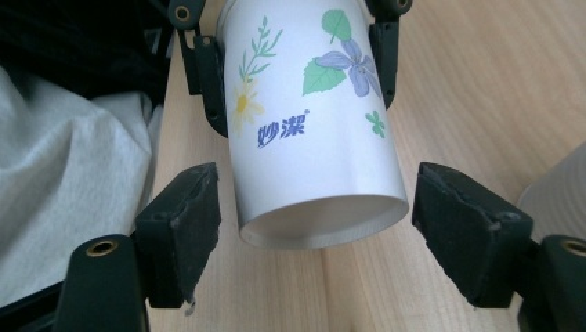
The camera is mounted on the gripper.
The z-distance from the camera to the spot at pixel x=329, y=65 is 9.1cm.
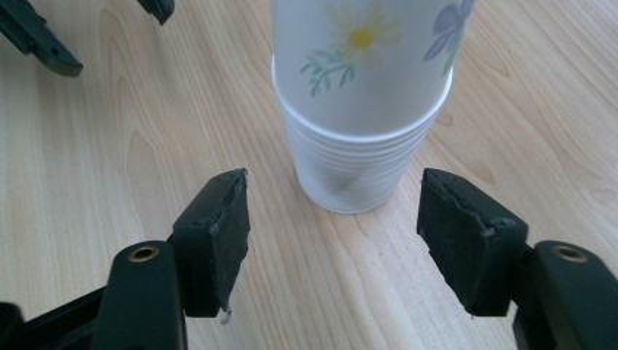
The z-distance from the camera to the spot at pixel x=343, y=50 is 8.8cm.
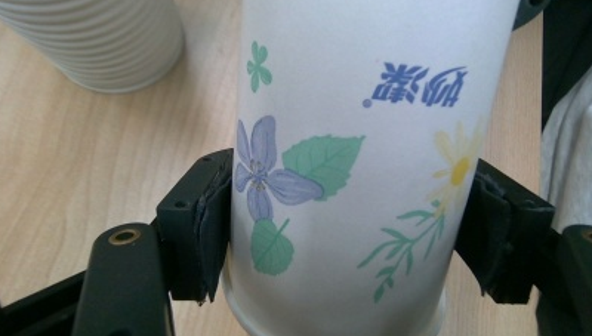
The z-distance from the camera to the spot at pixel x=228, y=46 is 19.3cm.
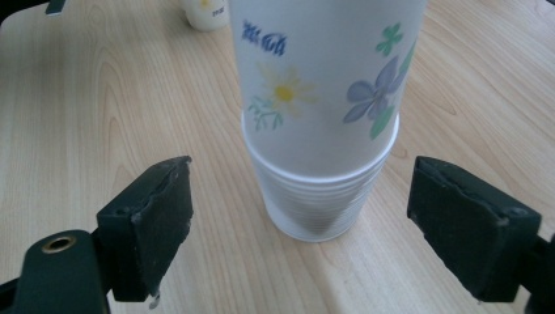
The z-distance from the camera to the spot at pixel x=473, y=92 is 25.5cm.
